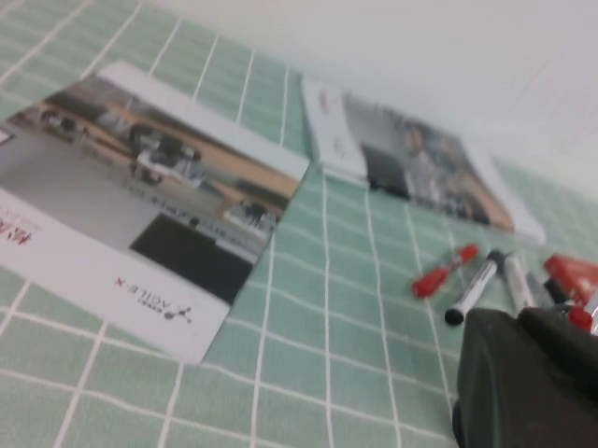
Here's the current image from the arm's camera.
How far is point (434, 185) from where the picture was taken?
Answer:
0.640 meters
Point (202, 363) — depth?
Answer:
0.339 meters
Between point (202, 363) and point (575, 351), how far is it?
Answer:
0.273 meters
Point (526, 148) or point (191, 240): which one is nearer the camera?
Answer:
point (191, 240)
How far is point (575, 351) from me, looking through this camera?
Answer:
0.092 meters
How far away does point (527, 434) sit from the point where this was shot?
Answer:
0.064 meters
